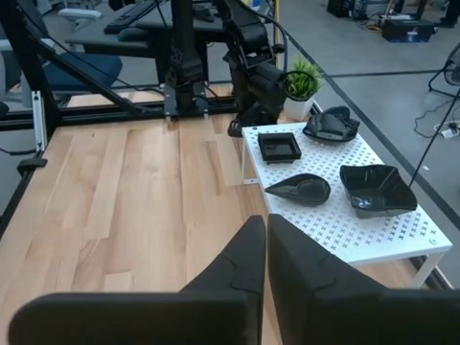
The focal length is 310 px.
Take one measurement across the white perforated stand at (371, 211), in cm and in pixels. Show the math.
Physical size ≈ 37.6 cm
Edges: (246, 127), (440, 257)
Size in the image = √((440 − 246)² + (257 − 127)²) = 234 px
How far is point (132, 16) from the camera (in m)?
1.213
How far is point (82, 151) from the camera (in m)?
0.762
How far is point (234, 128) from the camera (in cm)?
70.4
